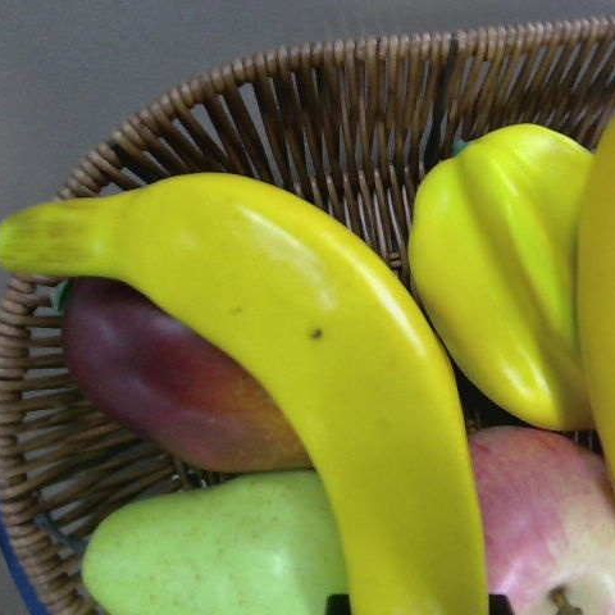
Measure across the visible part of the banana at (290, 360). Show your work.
True size ≈ 10.9 cm
Edge pixels: (120, 194), (482, 548)
Size in the image = √((482 - 120)² + (548 - 194)²) = 506 px
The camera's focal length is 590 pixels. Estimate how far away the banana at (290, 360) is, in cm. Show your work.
Depth = focal length · true size / size in the image = 590 · 10.9 / 506 = 12.7 cm
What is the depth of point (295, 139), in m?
0.19
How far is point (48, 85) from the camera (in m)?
0.20
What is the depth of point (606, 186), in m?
0.14
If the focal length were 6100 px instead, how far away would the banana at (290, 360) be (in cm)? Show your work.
Depth = focal length · true size / size in the image = 6100 · 10.9 / 506 = 131.4 cm
